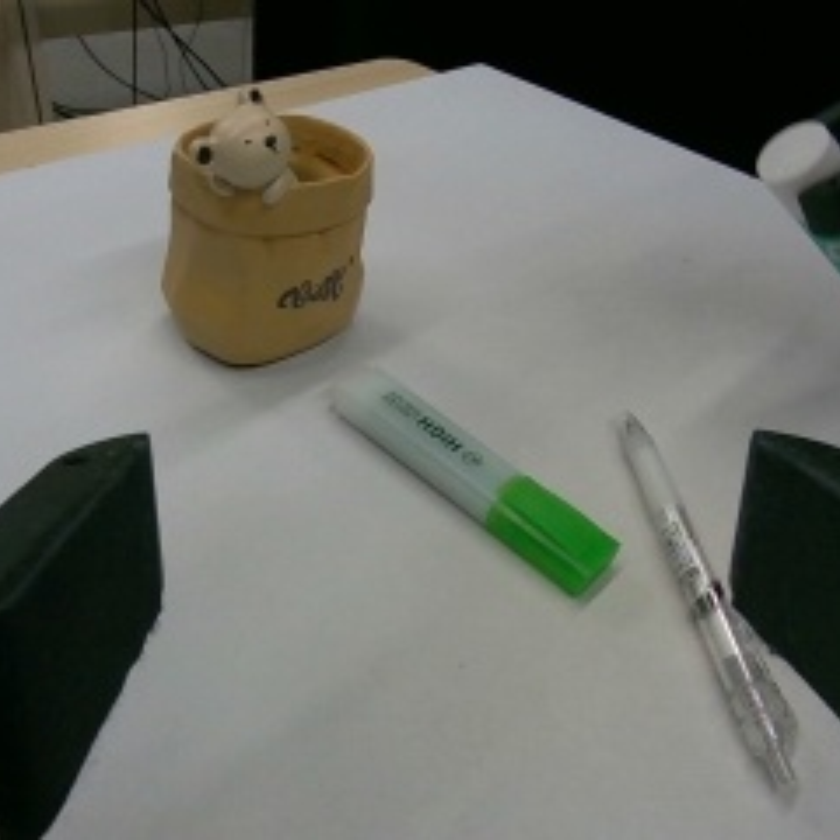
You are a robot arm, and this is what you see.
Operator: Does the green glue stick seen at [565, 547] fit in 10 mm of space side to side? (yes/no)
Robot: no
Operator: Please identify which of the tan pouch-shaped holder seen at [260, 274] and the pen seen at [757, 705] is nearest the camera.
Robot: the pen
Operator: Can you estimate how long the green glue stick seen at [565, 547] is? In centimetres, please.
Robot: 12.0 cm
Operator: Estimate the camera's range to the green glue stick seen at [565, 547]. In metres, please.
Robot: 0.247 m
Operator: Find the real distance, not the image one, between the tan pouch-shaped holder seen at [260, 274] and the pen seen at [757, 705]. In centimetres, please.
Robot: 21.7 cm
